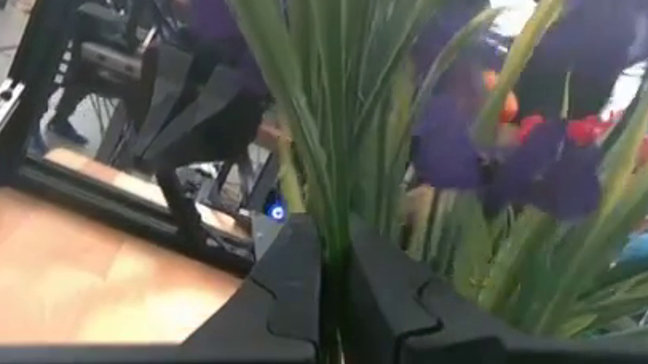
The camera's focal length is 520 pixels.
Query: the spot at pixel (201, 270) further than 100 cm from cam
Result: No
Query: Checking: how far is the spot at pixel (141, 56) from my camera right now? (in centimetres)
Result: Roughly 31.4 cm from the viewpoint.
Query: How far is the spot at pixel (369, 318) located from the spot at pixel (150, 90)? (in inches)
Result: Somewhere around 10.5 in.
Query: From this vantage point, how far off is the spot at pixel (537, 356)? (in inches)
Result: About 1.6 in.
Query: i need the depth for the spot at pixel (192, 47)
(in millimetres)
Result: 296 mm, roughly.
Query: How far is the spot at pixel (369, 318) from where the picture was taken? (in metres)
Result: About 0.076 m from the camera.
